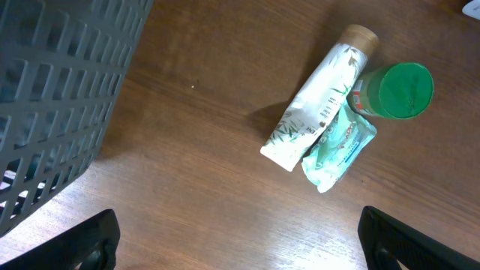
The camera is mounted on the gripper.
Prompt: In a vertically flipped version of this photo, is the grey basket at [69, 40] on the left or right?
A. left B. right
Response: A.

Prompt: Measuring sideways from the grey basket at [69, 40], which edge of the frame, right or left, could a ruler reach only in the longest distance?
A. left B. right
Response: B.

